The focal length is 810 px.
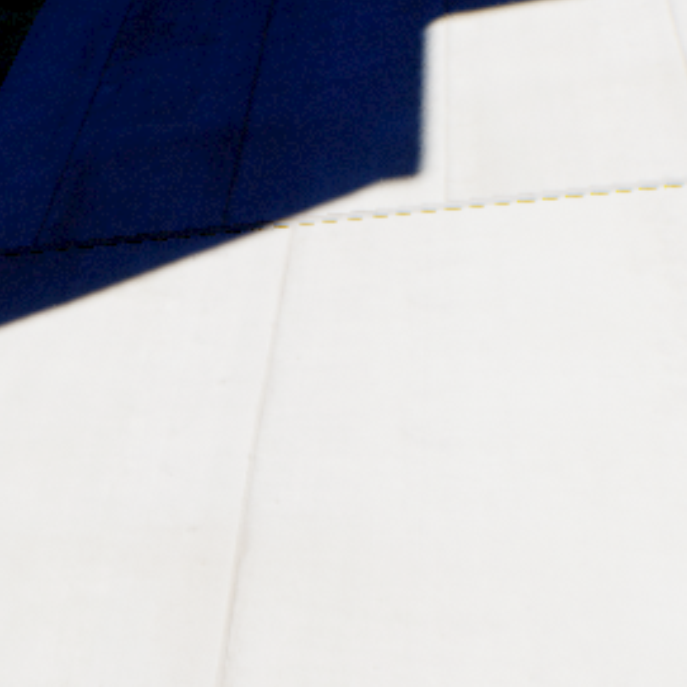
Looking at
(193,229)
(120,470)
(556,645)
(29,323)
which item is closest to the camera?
(556,645)

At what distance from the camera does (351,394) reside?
380cm

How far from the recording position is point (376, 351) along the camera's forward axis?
13.0 feet

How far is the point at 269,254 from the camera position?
4.58 m

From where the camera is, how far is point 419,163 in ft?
16.1

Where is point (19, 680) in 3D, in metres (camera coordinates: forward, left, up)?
(3.02, 1.33, -1.39)

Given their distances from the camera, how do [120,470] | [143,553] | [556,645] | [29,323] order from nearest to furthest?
[556,645] → [143,553] → [120,470] → [29,323]

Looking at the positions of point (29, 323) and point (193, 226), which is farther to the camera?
point (193, 226)

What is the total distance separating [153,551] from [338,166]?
2.66 metres

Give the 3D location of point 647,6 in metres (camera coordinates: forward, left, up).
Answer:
(5.56, -1.72, 1.95)

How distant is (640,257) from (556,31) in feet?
6.67

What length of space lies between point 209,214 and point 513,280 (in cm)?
183

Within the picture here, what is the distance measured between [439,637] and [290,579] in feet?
2.01

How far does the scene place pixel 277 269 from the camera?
14.7ft

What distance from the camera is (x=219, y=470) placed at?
3.57 metres

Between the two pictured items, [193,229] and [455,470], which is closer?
[455,470]

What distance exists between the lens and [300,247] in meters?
4.59

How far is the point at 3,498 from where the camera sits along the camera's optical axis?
11.9ft

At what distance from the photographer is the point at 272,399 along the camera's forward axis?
12.6 feet

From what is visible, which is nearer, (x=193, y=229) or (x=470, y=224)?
(x=470, y=224)

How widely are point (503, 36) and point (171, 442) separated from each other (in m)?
3.48

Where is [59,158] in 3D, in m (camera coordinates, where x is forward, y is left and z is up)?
(5.60, 2.01, 1.28)

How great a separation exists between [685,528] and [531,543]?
525 millimetres
